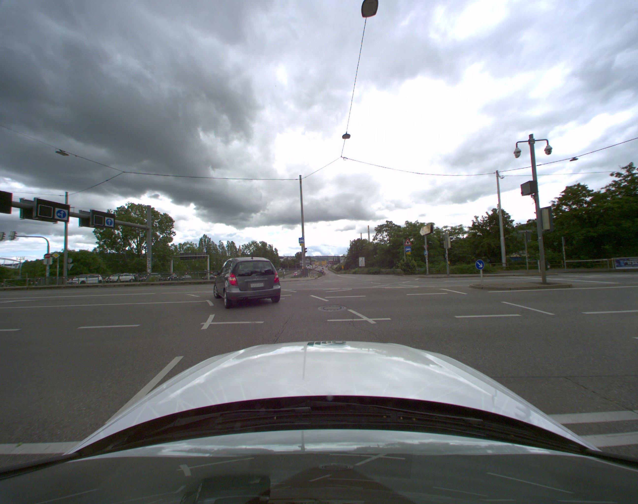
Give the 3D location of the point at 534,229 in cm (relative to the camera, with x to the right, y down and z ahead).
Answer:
(2691, -262, 3045)

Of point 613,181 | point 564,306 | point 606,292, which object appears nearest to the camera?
point 564,306

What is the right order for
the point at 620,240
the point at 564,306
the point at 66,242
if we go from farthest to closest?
the point at 66,242, the point at 620,240, the point at 564,306

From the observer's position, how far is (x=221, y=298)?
30.7 feet

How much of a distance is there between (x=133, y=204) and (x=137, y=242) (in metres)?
11.9

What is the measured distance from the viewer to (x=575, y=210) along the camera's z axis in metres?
24.8

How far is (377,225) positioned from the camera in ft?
187

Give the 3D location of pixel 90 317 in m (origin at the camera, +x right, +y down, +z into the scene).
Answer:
(-6.76, 1.90, 6.93)

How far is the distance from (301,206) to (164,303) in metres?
20.8

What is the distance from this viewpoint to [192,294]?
37.3 feet

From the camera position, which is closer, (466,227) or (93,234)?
(466,227)

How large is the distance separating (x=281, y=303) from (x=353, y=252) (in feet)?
239

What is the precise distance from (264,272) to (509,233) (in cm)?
3487

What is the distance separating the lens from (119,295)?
41.6ft

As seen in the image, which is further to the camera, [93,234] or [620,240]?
[93,234]

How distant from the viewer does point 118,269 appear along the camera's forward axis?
2329 inches

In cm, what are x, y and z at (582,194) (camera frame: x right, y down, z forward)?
(2527, -541, 2331)

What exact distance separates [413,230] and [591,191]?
20246 millimetres

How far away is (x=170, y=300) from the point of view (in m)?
9.64

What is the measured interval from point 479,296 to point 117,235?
7164 cm

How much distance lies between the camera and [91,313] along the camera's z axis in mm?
7462

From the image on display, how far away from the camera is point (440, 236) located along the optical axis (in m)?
34.3
